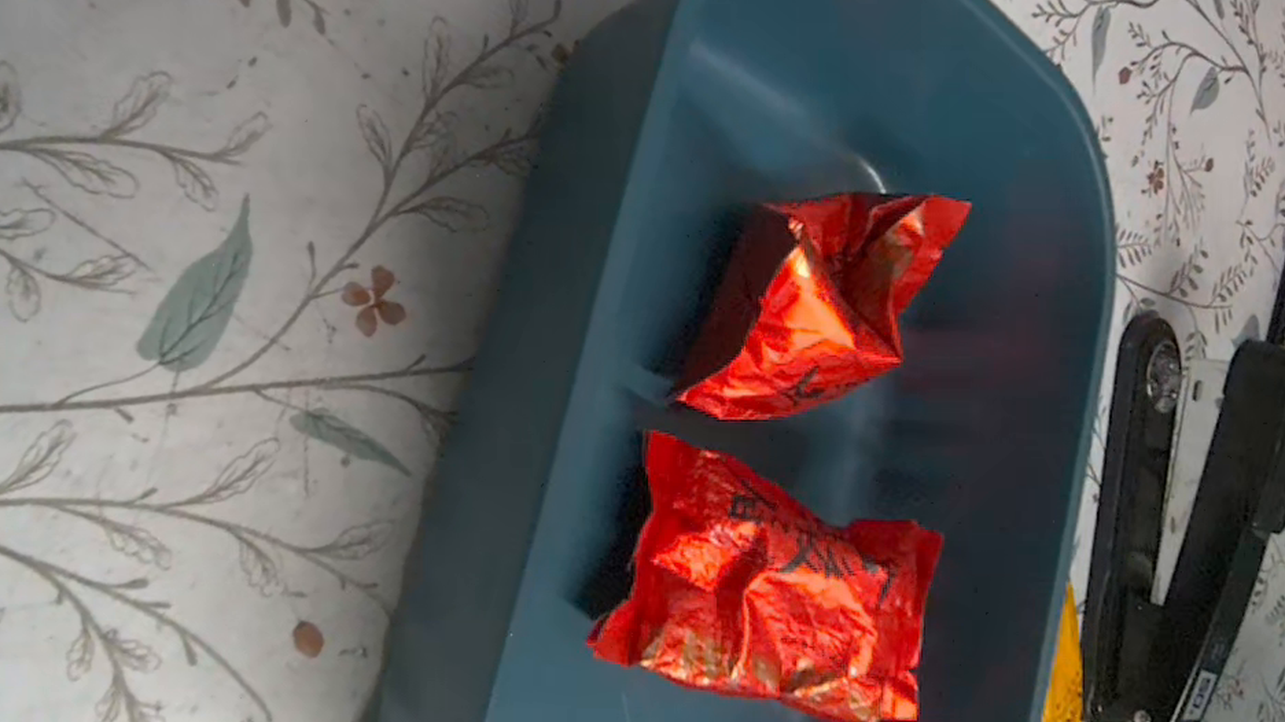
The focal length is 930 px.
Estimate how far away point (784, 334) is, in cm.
22.7
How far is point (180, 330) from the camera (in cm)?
18.2
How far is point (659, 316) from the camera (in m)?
0.245
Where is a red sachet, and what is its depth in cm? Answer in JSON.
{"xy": [773, 601], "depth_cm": 22.6}
